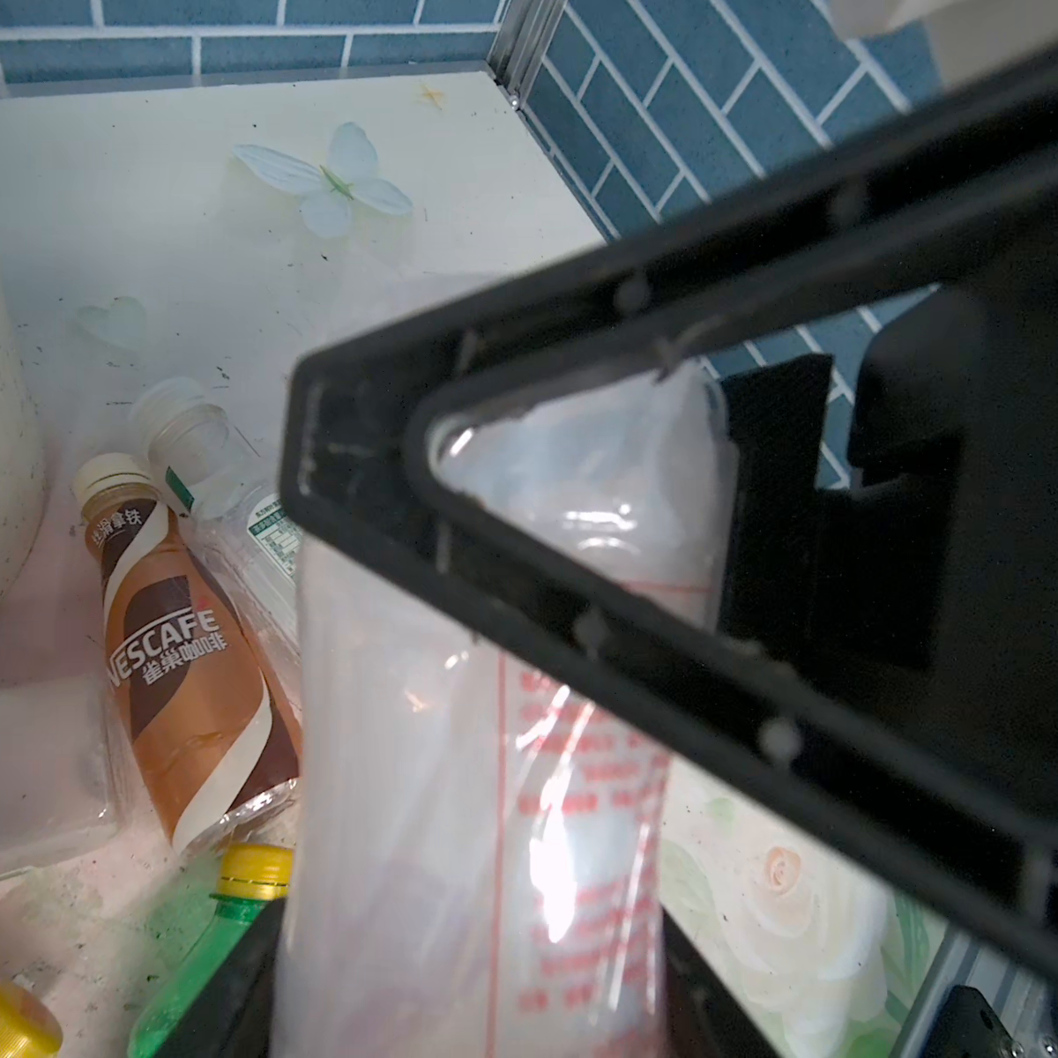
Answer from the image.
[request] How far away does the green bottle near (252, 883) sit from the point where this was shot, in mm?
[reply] approx. 219 mm
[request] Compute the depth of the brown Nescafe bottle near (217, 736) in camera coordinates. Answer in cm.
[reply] approx. 21.3 cm
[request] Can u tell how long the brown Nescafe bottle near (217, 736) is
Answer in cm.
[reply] approx. 16.5 cm
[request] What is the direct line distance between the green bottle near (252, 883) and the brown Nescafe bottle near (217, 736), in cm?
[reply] approx. 5.3 cm
